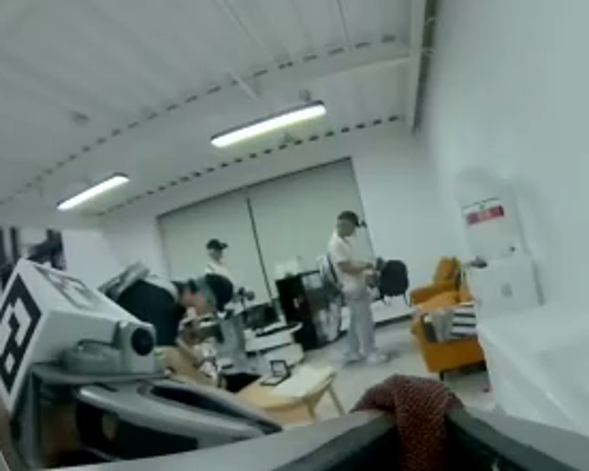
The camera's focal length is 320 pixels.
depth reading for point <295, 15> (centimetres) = 224
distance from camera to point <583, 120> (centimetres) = 68
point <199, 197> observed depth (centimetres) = 432
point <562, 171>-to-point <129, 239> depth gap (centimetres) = 377
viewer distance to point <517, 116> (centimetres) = 113
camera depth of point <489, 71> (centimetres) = 133
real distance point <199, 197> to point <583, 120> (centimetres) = 417
